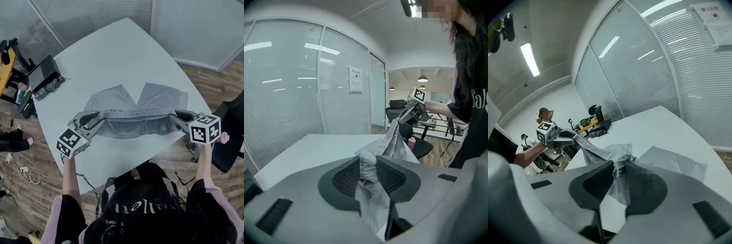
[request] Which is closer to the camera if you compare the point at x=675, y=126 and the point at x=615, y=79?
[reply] The point at x=675, y=126, it seems.
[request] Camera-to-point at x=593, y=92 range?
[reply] About 192.4 cm.
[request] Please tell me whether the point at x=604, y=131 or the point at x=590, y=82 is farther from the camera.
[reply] My answer is the point at x=590, y=82.
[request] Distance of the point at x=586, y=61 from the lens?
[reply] 141.3 cm from the camera.
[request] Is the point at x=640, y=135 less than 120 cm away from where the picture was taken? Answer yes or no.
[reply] yes
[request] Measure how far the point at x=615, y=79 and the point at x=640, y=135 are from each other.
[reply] 109.6 cm
